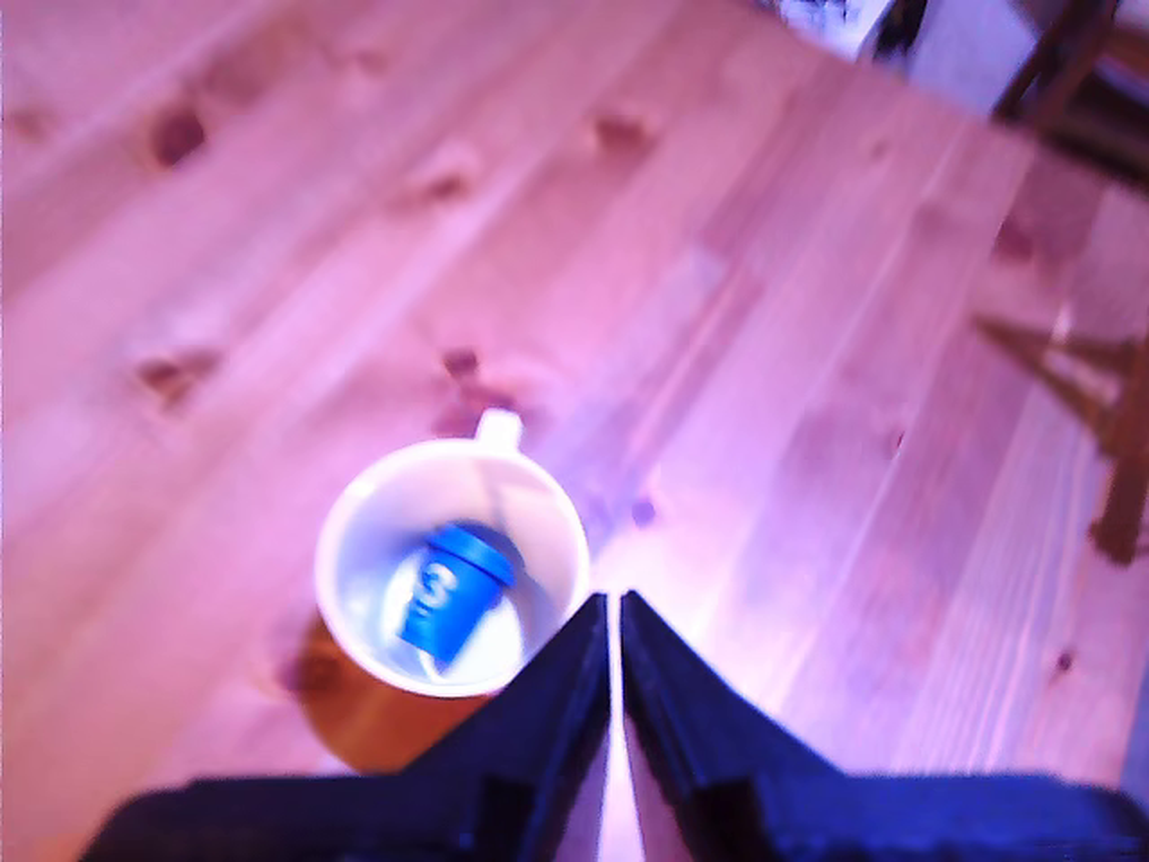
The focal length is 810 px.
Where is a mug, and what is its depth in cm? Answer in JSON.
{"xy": [424, 485], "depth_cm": 28.1}
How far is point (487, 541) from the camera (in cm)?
32.1
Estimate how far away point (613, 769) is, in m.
0.310
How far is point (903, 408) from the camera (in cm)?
40.2
